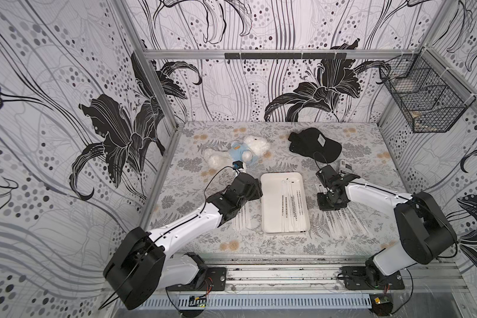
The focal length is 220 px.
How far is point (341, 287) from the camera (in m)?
0.740
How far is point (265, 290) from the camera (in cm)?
73.1
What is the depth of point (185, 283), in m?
0.618
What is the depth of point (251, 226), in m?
0.875
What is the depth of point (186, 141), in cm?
117.1
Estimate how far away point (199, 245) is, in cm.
83.5
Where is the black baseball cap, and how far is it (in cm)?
(311, 142), 107.4 cm
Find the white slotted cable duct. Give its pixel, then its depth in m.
(333, 302), 0.712 m
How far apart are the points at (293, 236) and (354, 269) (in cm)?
23.5
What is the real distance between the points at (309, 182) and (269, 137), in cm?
33.3
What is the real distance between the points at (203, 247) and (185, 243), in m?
0.366
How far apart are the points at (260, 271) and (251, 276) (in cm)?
3.6
